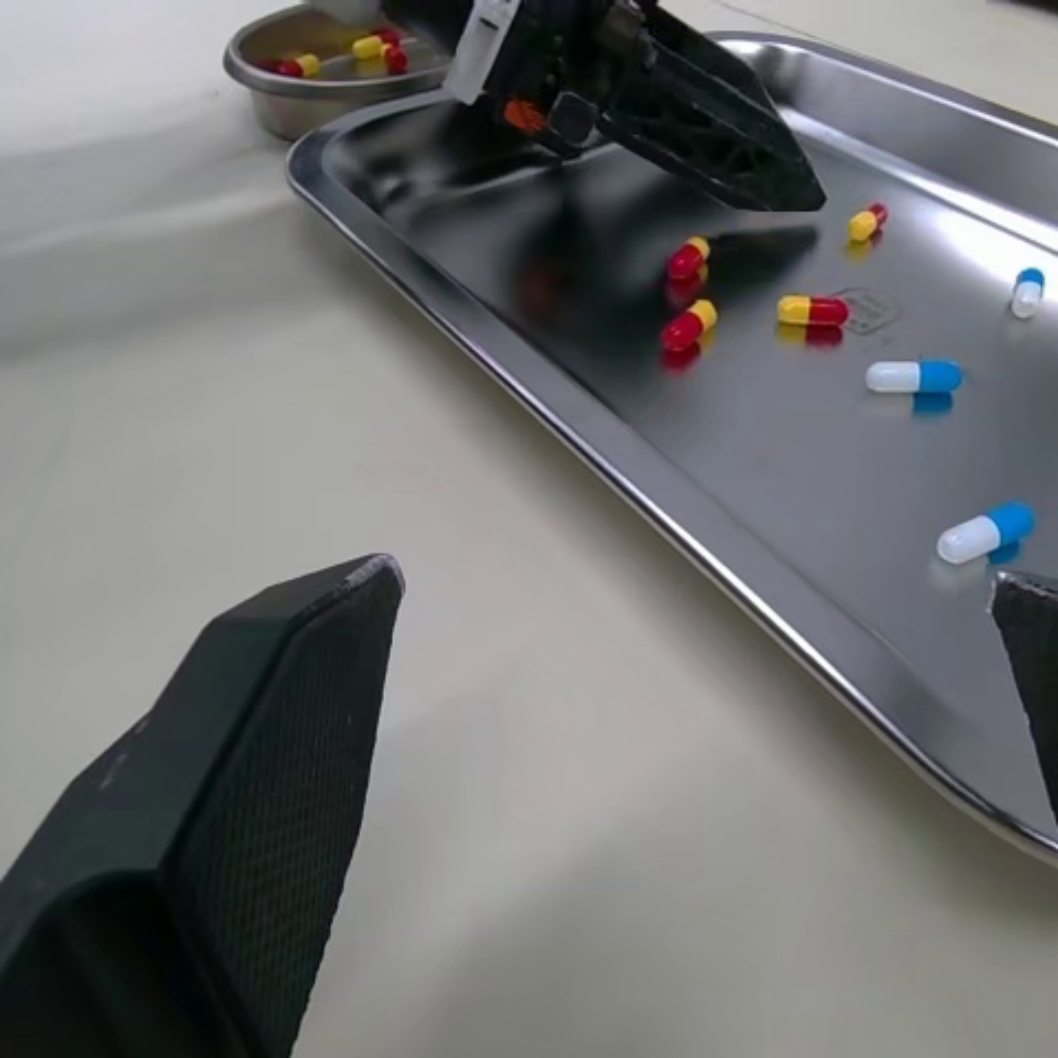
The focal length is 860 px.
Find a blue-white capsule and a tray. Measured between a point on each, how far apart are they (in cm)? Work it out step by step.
Blue-white capsule: at (889, 375), depth ≈ 21.0 cm
Tray: at (812, 490), depth ≈ 18.4 cm
Offset across the image ≈ 3.8 cm
Depth offset = 21.0 − 18.4 = 2.6 cm
Distance = √(offset across the image² + depth offset²) = √(3.8² + 2.6²) = 4.6 cm
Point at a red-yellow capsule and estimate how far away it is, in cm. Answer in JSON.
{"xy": [684, 331], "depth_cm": 22.2}
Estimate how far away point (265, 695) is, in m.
0.067
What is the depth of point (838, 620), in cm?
13.7
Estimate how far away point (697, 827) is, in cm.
13.0
